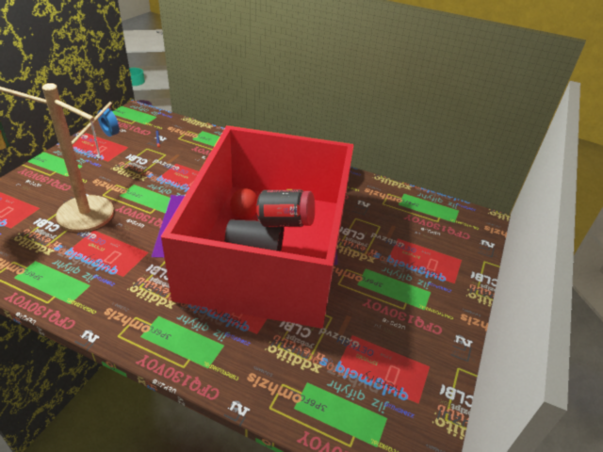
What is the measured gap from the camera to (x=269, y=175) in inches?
47.36

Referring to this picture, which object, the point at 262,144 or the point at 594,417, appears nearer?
the point at 262,144

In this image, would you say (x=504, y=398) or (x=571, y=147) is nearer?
(x=504, y=398)

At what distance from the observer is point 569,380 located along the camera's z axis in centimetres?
198.5

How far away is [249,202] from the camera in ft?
3.642

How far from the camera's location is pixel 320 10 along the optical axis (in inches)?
53.53

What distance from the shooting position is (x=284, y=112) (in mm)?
1607

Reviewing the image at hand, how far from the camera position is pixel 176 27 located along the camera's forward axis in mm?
1593

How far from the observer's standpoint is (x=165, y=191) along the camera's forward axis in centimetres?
121.9

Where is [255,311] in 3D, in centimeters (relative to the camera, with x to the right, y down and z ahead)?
(-8.7, 16.2, 93.2)

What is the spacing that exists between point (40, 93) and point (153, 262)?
58.3 cm

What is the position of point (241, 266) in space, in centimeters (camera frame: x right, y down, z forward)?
(-10.5, 7.2, 86.0)

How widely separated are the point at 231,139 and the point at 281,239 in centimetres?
27.5

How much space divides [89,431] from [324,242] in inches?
47.07

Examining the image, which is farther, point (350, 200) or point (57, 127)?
point (350, 200)

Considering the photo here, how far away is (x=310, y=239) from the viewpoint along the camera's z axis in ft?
3.657

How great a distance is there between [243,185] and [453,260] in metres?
0.538
